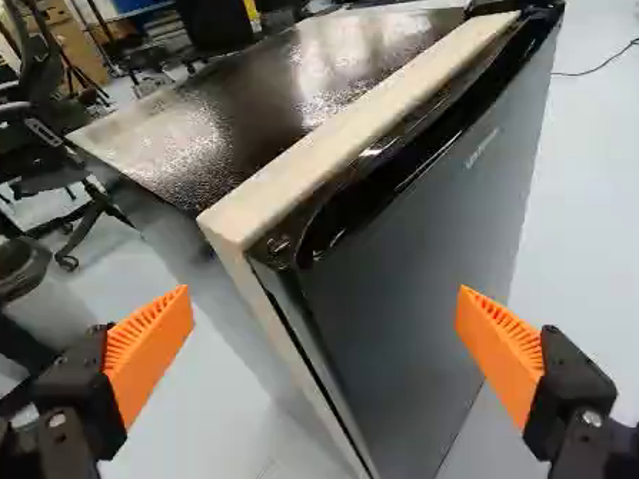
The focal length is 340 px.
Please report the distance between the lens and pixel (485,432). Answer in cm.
75.6
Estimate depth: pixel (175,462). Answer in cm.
86.3
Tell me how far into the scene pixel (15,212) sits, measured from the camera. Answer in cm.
209.5
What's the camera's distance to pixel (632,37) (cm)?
195.0
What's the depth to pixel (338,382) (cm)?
26.7
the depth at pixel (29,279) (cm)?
99.3
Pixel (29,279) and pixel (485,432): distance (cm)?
125.5
